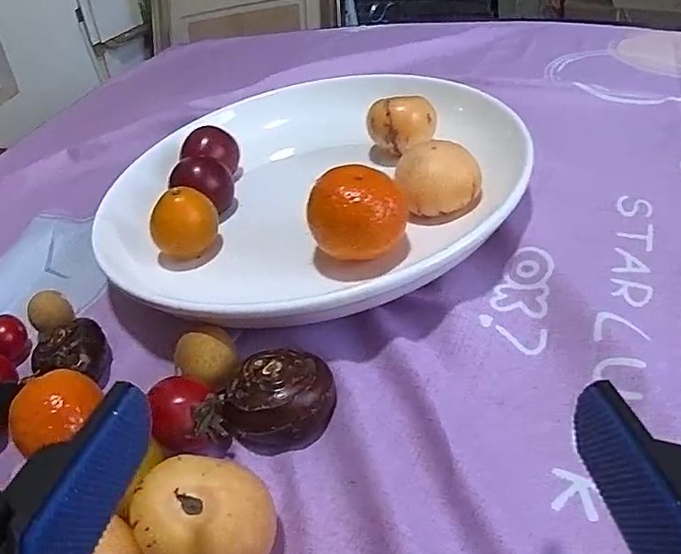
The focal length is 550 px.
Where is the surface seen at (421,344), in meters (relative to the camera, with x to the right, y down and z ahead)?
(0.035, 0.029, 0.232)

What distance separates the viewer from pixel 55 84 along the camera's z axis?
1.373 m

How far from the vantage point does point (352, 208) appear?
0.246 meters

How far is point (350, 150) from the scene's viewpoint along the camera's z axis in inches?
14.47

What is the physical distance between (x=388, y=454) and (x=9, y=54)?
5.039 feet

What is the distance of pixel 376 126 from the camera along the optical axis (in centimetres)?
32.6

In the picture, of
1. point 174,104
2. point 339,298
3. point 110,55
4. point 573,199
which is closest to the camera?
point 339,298

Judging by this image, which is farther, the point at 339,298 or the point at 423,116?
the point at 423,116

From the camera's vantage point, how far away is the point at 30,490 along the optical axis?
74 millimetres

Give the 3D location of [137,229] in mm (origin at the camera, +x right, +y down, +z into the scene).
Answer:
(-125, -28, 322)

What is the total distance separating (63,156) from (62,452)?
48.4 centimetres

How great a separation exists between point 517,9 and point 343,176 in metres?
1.227

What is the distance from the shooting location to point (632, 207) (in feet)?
0.892

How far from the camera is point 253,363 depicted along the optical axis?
213 millimetres

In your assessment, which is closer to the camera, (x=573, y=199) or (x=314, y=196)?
(x=314, y=196)

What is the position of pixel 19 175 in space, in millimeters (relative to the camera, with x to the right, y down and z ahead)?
(-331, -98, 490)

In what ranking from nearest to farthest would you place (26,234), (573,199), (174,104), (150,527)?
(150,527), (573,199), (26,234), (174,104)

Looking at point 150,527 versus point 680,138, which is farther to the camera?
point 680,138

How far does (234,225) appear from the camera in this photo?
0.325 metres

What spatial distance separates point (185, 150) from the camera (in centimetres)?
35.0

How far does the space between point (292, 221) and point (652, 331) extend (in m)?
0.202

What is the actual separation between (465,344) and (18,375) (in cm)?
22.4

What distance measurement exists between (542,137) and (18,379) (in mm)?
353
